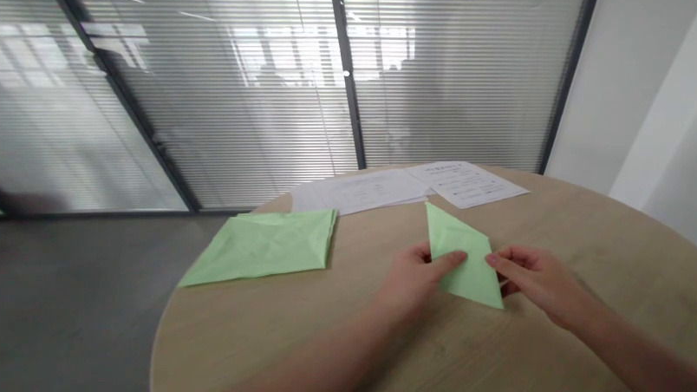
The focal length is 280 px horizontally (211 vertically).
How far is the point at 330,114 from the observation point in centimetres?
403.6

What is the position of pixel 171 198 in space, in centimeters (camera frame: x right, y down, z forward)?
(-108.5, 0.2, 215.4)

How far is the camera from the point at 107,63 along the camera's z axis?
152.5 centimetres

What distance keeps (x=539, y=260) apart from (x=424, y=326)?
17.5cm

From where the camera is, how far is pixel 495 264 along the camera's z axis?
0.30 meters

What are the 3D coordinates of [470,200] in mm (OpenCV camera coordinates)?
(280, 15, 602)

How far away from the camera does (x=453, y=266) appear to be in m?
0.32

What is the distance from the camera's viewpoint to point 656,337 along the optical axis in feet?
0.82

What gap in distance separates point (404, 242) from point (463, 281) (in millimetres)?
208

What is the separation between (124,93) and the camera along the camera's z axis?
1618mm

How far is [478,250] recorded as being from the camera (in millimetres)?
323

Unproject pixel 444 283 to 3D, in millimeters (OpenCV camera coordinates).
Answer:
(117, 143, 335)

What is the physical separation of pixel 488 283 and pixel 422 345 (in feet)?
0.39

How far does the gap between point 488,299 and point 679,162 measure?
47.52 inches

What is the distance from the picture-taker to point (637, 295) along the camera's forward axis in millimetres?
306

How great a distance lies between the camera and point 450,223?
0.35 m
